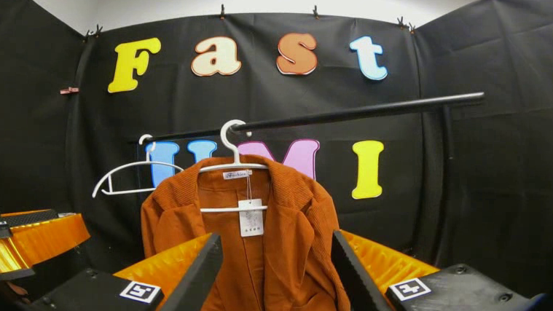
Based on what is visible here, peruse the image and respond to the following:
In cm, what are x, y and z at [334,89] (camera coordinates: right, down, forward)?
(26.9, -33.6, 100.2)

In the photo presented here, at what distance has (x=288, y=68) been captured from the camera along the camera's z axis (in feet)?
3.219

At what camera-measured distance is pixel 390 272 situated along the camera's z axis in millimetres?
91

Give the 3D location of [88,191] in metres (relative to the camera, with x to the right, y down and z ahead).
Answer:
(-0.897, 0.229, 0.838)

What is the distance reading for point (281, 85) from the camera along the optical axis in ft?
3.200

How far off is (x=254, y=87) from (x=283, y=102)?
0.146 metres

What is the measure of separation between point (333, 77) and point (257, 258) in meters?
0.912

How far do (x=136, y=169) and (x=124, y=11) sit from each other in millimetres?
1450

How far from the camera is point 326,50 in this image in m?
1.010

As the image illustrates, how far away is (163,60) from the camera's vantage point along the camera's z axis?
903 mm

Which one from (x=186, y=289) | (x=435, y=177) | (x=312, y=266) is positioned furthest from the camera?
(x=435, y=177)

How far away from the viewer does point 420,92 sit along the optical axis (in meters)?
1.073

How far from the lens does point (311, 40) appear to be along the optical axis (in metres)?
1.004

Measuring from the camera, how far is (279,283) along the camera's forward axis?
41.8 centimetres

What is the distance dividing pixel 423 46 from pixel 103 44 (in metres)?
1.857

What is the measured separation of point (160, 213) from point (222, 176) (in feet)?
0.483

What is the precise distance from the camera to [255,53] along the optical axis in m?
0.969

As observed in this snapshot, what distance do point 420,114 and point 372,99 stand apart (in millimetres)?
301

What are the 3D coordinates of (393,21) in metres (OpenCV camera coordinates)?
(0.778, -0.967, 1.141)

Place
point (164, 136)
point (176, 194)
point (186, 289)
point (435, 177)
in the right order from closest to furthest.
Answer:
point (186, 289)
point (176, 194)
point (164, 136)
point (435, 177)

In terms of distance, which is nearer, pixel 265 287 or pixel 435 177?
pixel 265 287

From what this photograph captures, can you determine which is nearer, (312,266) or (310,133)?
(312,266)

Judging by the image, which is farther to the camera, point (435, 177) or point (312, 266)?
point (435, 177)
